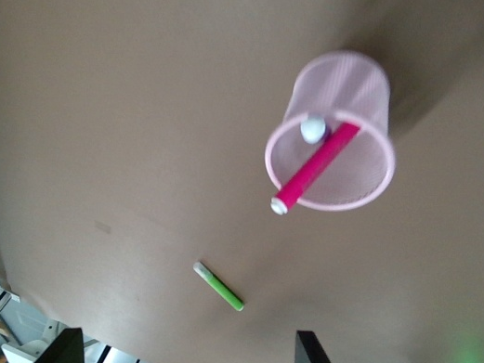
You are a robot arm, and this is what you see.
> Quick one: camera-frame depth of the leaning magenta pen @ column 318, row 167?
10.2 inches
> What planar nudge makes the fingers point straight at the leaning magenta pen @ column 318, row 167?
Right 3.3 inches; up 3.0 inches
